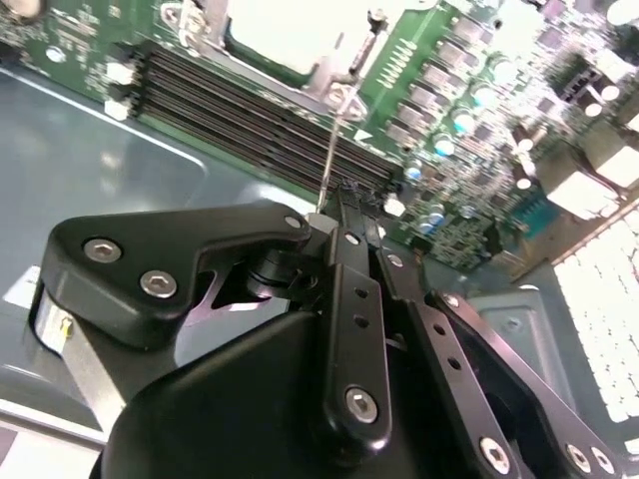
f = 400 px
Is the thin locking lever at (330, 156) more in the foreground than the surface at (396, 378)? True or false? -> False.
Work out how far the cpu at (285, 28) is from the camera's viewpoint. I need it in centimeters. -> 16.4 cm.
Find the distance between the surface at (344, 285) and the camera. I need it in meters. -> 0.090 m.
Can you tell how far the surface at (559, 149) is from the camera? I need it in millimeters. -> 185 mm.
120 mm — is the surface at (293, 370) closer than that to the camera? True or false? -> True.
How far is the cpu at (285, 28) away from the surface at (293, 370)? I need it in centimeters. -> 14.5 cm.
